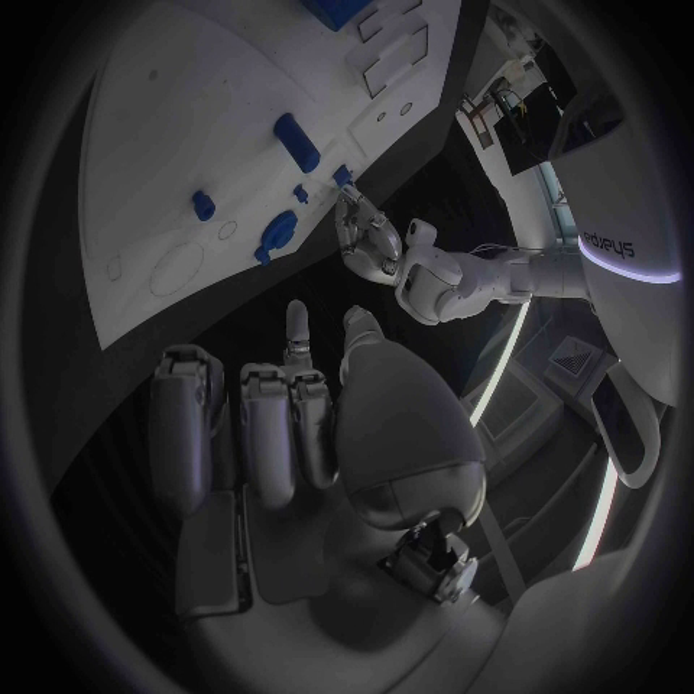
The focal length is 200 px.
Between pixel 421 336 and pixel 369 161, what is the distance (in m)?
0.904

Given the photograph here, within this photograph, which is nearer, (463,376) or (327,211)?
(327,211)

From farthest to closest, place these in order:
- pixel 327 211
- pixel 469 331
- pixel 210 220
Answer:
pixel 469 331 > pixel 327 211 > pixel 210 220

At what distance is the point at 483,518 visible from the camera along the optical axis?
3.716 feet

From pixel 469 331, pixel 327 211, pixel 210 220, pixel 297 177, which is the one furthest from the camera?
pixel 469 331

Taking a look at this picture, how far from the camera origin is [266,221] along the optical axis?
8.85 inches

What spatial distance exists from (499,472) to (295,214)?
8.306ft

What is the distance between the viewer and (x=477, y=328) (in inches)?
46.15

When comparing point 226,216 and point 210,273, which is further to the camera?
point 210,273

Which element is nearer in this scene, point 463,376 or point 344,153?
point 344,153

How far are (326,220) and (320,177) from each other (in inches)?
7.88

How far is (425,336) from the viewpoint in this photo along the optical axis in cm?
106.8

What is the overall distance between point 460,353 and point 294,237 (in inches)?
47.04

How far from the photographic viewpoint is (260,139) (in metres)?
0.098

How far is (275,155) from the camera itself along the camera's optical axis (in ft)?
0.403

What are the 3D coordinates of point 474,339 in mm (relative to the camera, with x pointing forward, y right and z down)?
(1169, 919, -44)

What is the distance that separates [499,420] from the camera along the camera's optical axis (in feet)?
5.788

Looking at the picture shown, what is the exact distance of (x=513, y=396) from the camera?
1734 mm

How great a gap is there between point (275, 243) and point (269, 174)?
0.126 meters

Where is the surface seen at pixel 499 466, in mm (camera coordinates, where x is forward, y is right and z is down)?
(1572, 1724, 1052)

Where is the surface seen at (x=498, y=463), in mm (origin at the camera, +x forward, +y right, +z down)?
(1599, 1720, 1033)

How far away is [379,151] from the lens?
266mm

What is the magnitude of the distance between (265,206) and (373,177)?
12.09 inches
